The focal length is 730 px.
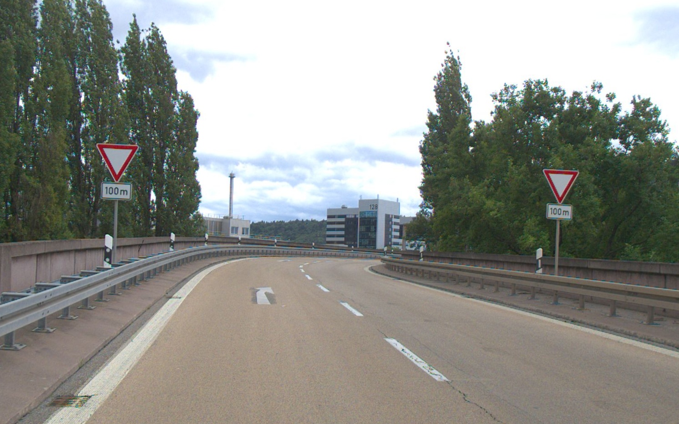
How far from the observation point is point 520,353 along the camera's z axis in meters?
9.51

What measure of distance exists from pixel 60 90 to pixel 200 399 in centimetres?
4117

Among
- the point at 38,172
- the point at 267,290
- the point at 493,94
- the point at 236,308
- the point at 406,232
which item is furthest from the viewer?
the point at 406,232

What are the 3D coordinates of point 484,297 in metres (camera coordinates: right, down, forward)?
(3.79, 2.14, 19.30)

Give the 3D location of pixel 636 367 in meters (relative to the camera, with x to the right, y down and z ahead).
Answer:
(3.47, 1.75, 8.69)

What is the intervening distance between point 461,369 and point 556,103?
23.0 m

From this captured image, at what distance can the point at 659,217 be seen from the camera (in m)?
29.0

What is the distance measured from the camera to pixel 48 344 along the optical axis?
865cm

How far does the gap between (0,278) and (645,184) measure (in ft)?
75.4

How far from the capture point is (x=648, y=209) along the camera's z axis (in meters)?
28.7

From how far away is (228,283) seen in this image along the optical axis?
20.8 metres

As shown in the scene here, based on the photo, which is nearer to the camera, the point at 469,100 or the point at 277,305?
the point at 277,305

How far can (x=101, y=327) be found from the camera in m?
10.3

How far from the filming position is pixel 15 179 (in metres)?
40.4

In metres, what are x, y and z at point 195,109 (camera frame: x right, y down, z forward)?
(-11.99, -8.14, 60.55)

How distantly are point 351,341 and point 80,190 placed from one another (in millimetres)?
43923

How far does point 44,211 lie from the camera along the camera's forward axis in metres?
41.0

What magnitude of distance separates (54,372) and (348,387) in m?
2.93

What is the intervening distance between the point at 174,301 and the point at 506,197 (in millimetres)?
17751

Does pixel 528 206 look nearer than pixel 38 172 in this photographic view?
Yes

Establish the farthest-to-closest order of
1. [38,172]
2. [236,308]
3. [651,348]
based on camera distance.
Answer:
[38,172]
[236,308]
[651,348]

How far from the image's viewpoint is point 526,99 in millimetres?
29527
